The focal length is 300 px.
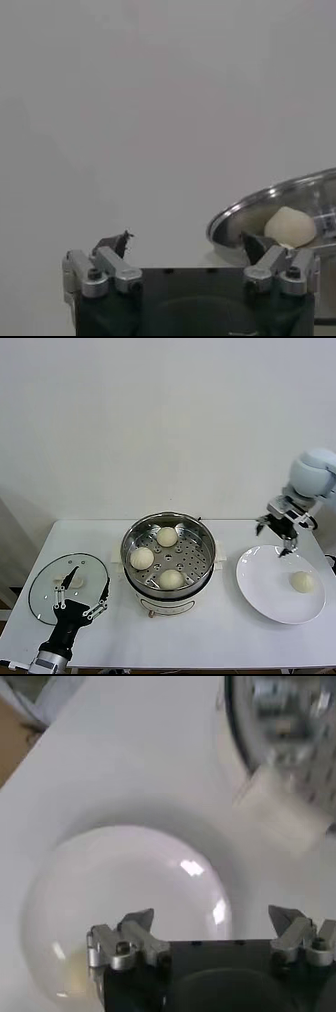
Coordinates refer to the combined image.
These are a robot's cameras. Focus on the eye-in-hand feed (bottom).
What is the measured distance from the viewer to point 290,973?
13.5 centimetres

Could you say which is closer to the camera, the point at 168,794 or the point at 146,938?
the point at 146,938

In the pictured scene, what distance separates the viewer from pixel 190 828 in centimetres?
46.9

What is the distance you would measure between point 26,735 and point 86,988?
3.320ft

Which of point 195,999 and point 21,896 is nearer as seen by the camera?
point 195,999

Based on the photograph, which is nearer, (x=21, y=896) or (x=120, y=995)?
(x=120, y=995)

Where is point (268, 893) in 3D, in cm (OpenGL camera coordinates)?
(16.7, -8.1, -48.0)

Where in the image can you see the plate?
(121, 886)

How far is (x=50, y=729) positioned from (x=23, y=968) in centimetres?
36.0

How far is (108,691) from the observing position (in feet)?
1.466

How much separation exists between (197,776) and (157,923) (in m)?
0.239

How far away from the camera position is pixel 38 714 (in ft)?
3.107

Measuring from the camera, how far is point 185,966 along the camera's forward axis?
5.70 inches

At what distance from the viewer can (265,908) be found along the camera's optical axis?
48.2cm

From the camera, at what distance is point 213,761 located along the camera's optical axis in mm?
458

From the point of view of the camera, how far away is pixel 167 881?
1.539 ft

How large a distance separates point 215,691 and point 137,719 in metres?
0.124

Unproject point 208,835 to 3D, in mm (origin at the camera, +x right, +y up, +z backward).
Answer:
(65, 14, -470)
